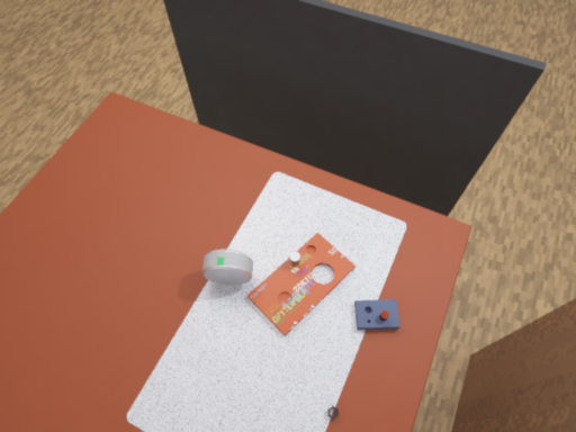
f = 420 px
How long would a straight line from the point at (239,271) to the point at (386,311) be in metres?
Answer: 0.25
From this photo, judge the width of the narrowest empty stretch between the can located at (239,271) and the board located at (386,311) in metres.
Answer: 0.18
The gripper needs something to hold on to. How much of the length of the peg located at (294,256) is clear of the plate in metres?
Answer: 0.03
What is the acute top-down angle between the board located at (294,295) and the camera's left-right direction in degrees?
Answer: 44
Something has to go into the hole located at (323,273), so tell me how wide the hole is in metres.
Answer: 0.04
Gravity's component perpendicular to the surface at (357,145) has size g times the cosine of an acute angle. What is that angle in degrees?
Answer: 90
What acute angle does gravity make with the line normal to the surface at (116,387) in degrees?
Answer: 0
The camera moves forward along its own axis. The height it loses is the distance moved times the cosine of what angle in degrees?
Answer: 29
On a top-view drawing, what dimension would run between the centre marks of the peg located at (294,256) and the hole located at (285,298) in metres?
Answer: 0.07
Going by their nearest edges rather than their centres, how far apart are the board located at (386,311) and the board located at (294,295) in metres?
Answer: 0.04
